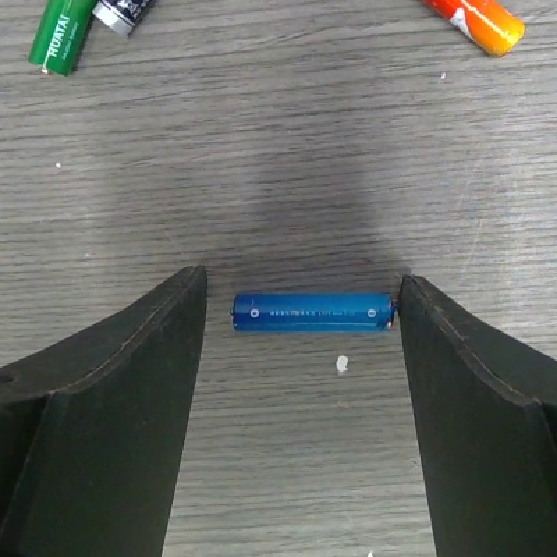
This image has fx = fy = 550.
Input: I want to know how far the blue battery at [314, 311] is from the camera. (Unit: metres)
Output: The blue battery at [314, 311] sits about 0.143 metres away.
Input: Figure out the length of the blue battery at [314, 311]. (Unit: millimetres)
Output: 43 millimetres or so.
